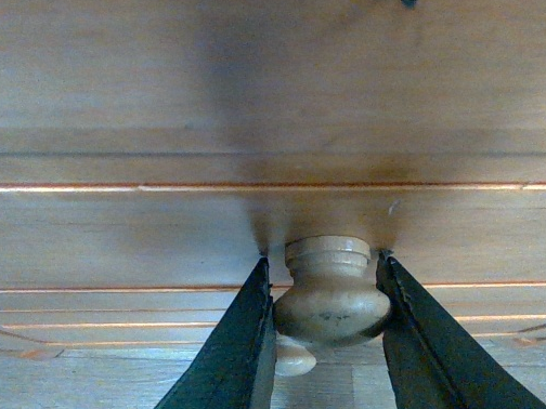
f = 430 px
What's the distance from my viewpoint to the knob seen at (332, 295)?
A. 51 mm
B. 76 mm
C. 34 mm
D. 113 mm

B

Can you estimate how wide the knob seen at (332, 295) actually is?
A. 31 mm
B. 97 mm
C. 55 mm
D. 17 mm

D

